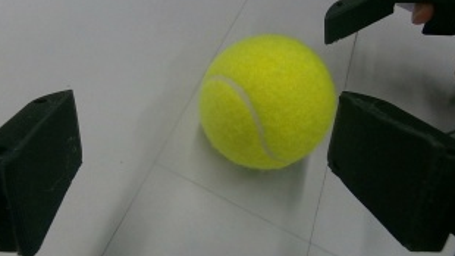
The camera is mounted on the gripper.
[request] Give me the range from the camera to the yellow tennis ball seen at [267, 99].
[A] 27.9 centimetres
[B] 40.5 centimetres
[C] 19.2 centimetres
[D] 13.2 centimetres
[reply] [D]
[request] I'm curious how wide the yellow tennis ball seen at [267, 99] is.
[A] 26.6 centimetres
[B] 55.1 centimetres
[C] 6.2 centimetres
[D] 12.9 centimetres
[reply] [C]
